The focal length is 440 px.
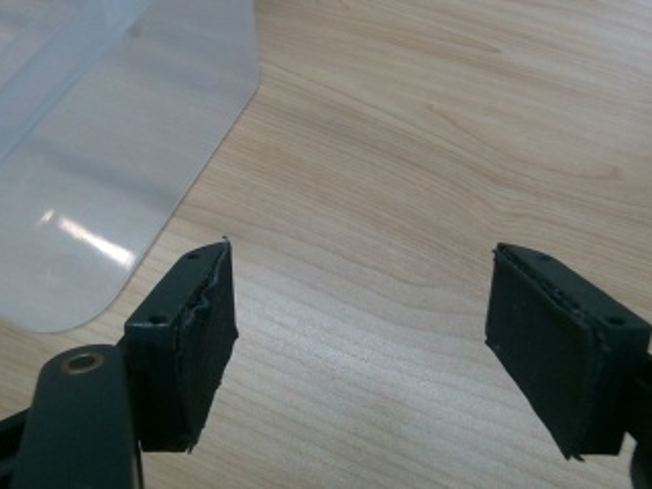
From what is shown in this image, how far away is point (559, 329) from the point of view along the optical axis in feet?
0.256

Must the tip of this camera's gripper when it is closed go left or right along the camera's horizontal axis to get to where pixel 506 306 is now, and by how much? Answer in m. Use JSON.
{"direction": "right", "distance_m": 0.031}

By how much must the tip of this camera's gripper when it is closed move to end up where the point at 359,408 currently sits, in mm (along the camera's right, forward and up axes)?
(4, 50, -52)

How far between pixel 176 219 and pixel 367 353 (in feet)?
0.330

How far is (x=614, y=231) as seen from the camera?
20.0 centimetres

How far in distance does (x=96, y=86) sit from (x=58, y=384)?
0.500ft

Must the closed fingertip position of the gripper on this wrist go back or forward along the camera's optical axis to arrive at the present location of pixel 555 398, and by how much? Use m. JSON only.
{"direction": "back", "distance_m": 0.033}

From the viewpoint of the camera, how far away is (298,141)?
0.708 ft

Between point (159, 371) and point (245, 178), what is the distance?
146mm

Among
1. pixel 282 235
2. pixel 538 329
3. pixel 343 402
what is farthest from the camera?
pixel 282 235

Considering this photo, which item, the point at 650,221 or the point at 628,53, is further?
the point at 628,53

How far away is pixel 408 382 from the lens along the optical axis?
0.168 m

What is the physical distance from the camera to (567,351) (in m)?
0.076

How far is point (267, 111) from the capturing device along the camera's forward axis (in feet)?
0.734

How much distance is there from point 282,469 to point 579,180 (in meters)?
0.185

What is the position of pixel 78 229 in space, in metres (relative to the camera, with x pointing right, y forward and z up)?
(-0.107, 0.190, 0.007)

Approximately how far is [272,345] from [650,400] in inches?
5.00

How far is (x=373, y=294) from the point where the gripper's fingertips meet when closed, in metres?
0.072

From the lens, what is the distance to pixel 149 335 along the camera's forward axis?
0.222 feet

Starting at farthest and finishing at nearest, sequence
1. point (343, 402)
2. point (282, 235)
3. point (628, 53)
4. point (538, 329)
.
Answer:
point (628, 53) > point (282, 235) > point (343, 402) > point (538, 329)

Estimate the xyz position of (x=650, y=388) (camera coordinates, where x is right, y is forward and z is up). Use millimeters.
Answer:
(50, 67, -22)

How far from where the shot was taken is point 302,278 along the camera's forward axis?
0.605 ft

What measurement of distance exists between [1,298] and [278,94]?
0.508ft

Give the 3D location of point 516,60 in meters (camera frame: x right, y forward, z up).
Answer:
(0.106, 0.247, 0.103)

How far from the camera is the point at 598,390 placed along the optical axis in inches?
2.77

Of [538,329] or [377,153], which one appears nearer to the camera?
[538,329]

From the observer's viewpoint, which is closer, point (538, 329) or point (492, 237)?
point (538, 329)
